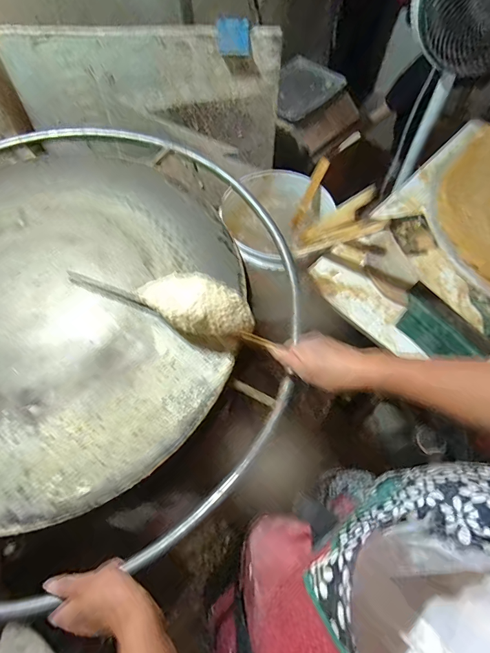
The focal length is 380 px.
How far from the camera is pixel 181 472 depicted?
127.9cm

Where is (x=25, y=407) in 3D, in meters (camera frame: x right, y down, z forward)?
(-0.296, 0.109, 0.506)

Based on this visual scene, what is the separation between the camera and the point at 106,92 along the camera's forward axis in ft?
2.865

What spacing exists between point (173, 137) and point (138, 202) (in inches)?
15.56

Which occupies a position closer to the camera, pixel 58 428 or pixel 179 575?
pixel 58 428

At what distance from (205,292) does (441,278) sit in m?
0.577

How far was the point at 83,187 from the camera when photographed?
69.0cm

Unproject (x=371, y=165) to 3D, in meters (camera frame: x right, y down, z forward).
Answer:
(0.491, -0.627, 1.459)

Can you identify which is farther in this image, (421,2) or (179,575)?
(179,575)

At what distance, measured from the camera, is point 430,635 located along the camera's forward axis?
182 millimetres

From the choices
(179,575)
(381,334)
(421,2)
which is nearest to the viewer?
(381,334)

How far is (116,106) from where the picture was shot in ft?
2.945

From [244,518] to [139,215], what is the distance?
1027 mm

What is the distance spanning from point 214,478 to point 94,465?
85.8 cm

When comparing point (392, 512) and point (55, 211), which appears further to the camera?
point (55, 211)

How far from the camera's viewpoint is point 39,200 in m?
0.668

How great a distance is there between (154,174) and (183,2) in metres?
0.692

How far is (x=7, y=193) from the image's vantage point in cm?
66.8

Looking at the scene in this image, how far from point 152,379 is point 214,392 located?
90 mm

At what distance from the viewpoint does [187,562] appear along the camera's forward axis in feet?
3.713

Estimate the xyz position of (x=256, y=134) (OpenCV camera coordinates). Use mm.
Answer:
(29, -500, 975)

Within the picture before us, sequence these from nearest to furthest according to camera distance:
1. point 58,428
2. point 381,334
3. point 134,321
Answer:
point 58,428 → point 134,321 → point 381,334

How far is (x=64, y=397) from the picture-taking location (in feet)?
1.684
